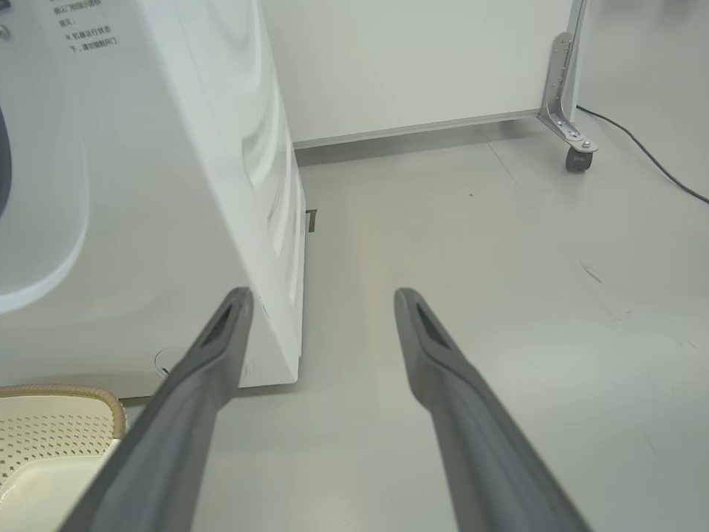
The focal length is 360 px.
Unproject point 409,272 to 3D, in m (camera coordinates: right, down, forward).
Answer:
(0.088, 0.010, 0.611)

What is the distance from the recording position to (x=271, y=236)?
0.390 meters

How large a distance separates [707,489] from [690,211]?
0.485 metres

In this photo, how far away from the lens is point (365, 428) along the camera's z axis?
1.397 ft

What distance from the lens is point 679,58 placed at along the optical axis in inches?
45.64

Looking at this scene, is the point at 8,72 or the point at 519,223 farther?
the point at 519,223

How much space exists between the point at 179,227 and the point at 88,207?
2.54 inches

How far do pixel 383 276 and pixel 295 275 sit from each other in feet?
0.535

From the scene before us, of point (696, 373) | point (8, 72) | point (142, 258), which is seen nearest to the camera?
point (8, 72)

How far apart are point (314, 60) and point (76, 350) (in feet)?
2.164

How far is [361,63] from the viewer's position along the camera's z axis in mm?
733

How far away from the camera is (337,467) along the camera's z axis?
0.396 m

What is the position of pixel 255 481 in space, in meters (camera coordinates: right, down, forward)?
(-0.107, 0.235, 0.386)

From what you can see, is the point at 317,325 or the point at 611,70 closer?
the point at 317,325

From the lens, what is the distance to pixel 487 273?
599 millimetres

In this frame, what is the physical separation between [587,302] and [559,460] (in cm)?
24.0

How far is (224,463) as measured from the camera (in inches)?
15.67

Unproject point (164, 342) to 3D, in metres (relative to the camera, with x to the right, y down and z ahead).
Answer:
(-0.196, 0.079, 0.357)

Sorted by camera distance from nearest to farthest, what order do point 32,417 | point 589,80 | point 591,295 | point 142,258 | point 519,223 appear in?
point 142,258 < point 32,417 < point 591,295 < point 519,223 < point 589,80

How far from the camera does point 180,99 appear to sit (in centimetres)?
20.1

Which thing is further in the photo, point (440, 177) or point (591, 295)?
point (440, 177)

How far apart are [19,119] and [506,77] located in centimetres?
82.9

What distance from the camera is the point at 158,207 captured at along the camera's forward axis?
245 mm
